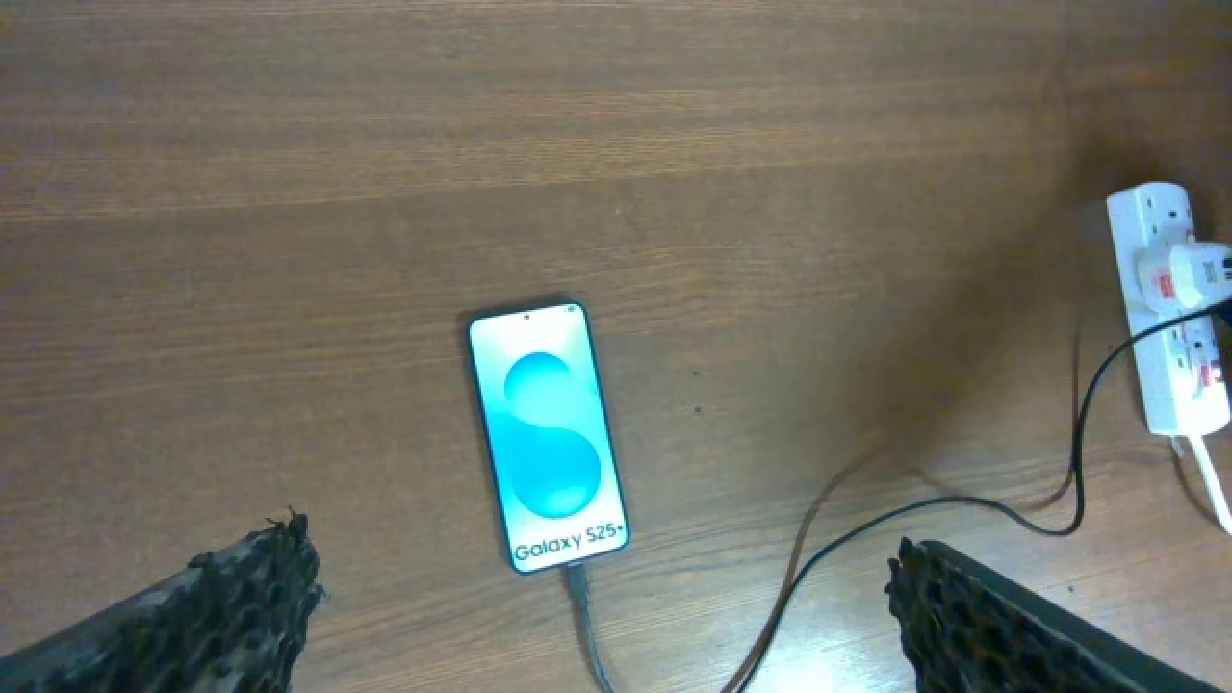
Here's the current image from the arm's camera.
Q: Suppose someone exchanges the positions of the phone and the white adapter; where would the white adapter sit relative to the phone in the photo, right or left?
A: left
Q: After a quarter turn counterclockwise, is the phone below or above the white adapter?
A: below
